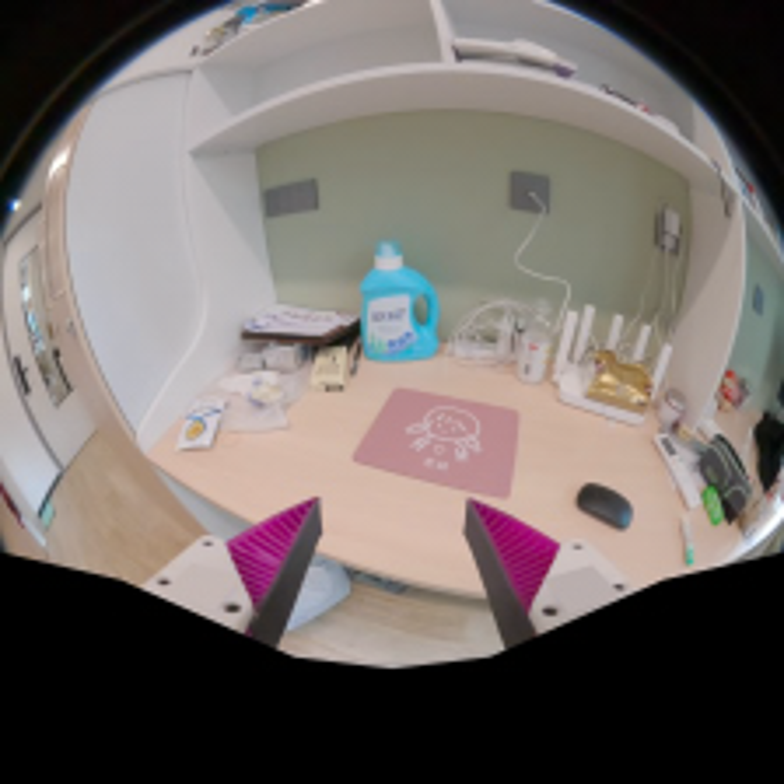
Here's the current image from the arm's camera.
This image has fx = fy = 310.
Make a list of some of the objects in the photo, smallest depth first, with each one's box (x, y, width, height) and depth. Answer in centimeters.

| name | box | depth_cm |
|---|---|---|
| black computer mouse | [578, 483, 56, 45] | 34.5 |
| gold animal figurine | [584, 350, 67, 63] | 49.1 |
| pink mouse pad | [354, 388, 164, 109] | 50.9 |
| small white packet | [178, 396, 50, 56] | 55.1 |
| clear plastic bag | [203, 364, 109, 66] | 58.1 |
| white bottle | [518, 301, 35, 84] | 58.7 |
| white cable | [616, 248, 42, 109] | 59.2 |
| white wifi router | [553, 304, 119, 120] | 60.3 |
| blue detergent bottle | [360, 242, 81, 118] | 62.7 |
| stack of papers | [245, 304, 112, 32] | 80.9 |

